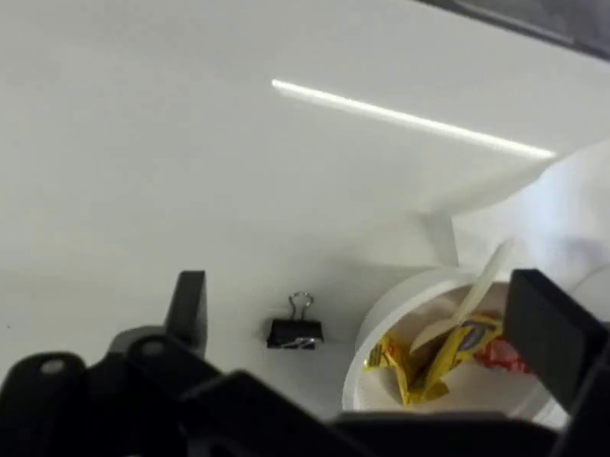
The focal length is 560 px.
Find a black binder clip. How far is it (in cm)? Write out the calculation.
Location: (297, 333)
Endpoints: (294, 349), (296, 292)
Size in pixels = √((296 - 294)² + (349 - 292)²) = 57 px
Physical size ≈ 3.6 cm
Depth = focal length × physical size / size in pixels = 560 × 3.6 / 57 = 35.4 cm
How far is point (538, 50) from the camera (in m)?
0.312
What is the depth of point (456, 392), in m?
0.395
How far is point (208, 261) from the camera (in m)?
0.331
